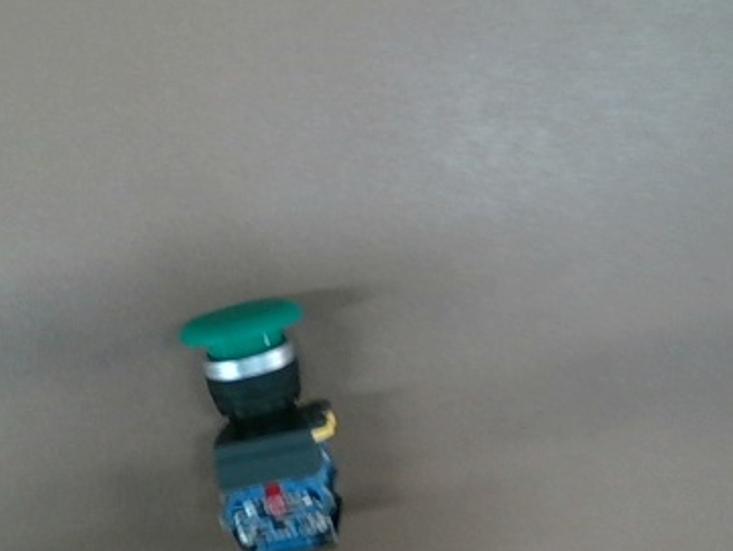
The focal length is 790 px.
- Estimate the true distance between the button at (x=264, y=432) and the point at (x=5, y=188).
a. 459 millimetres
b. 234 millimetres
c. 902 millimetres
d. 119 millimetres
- d. 119 millimetres
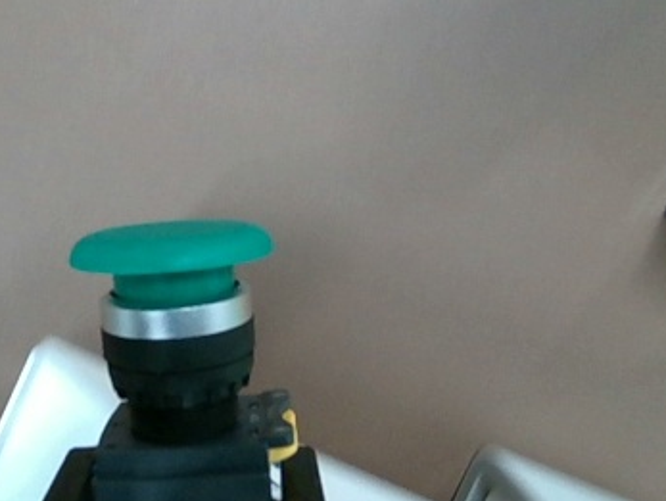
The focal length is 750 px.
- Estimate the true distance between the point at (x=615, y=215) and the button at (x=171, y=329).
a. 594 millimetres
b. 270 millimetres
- b. 270 millimetres
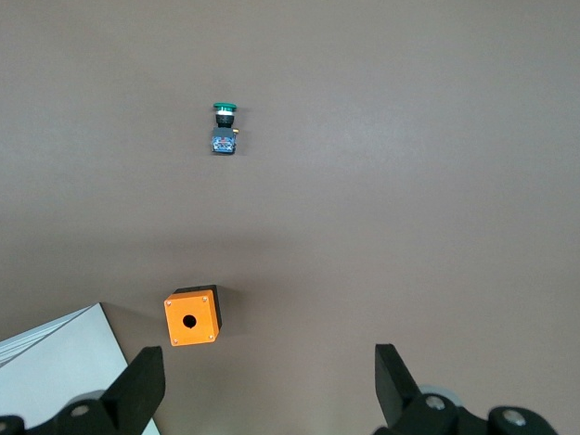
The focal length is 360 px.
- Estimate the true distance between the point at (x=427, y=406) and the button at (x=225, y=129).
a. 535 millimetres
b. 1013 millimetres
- a. 535 millimetres
